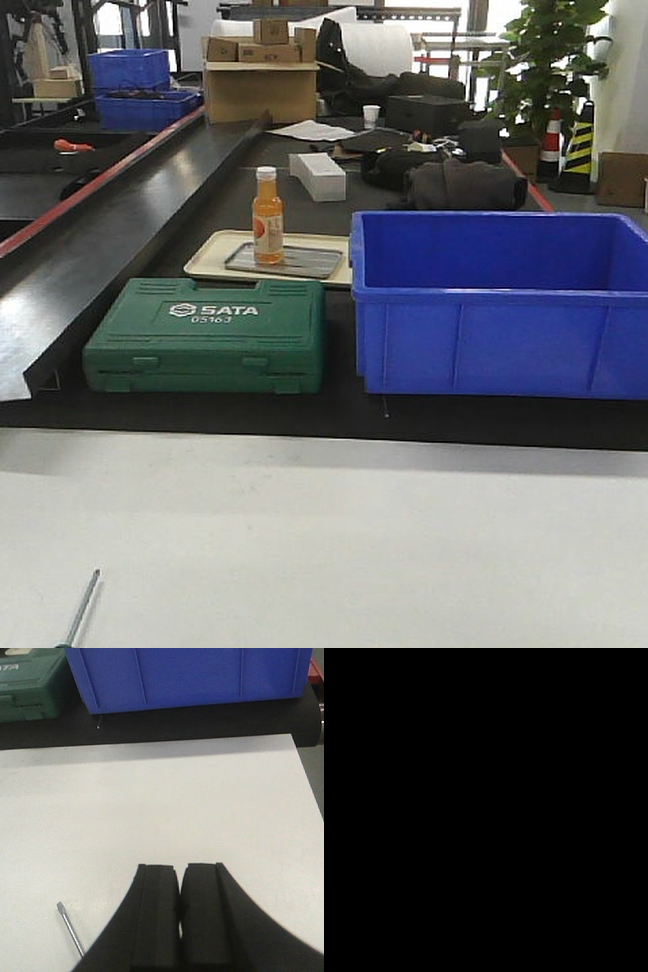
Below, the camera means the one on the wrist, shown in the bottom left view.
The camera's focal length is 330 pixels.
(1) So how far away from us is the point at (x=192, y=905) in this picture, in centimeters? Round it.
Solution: The depth is 9 centimeters.
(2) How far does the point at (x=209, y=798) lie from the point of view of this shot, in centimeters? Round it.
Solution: Estimated at 54 centimeters.
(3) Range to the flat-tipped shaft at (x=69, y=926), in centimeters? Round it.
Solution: Around 41 centimeters.
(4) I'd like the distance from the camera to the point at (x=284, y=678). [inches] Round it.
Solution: Around 24 inches.
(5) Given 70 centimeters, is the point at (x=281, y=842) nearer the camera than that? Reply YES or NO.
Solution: YES
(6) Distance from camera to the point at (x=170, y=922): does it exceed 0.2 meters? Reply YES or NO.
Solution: NO
